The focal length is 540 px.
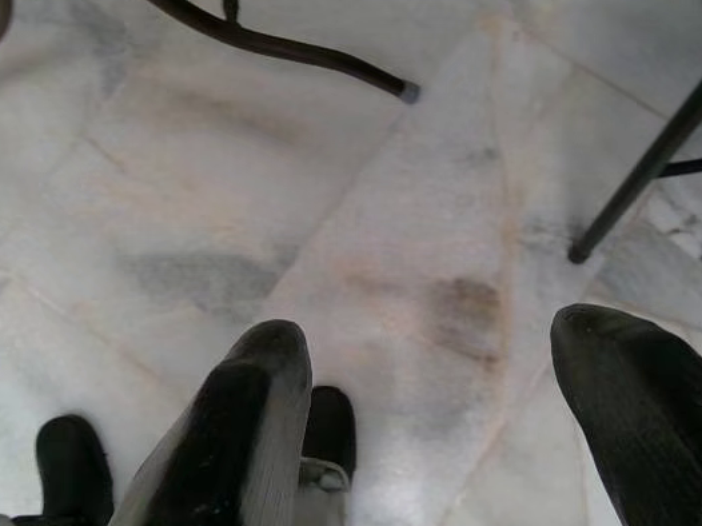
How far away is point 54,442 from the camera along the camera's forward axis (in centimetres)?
62.3

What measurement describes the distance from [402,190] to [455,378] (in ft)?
0.782

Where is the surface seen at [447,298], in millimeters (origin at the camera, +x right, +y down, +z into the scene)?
(118, 43, 646)

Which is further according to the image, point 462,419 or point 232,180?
point 232,180

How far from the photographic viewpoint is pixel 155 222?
0.683m

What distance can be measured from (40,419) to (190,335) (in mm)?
198

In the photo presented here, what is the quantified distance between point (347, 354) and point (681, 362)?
584 millimetres

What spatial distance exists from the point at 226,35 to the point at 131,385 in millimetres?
410

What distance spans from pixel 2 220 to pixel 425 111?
547 millimetres

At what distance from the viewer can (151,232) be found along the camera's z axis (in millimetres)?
681

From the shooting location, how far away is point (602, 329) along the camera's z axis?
82mm

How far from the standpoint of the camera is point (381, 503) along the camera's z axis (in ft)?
2.010

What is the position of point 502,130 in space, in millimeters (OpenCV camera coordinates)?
(193, -168, 677)

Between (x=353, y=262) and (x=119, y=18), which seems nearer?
(x=353, y=262)

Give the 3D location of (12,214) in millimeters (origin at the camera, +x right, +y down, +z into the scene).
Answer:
(-421, -60, 695)

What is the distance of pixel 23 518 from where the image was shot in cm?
51.0

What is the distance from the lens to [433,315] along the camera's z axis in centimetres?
64.3

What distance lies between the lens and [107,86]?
71.7cm

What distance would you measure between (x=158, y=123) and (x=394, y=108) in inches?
11.89

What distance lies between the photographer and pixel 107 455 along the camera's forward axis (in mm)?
640
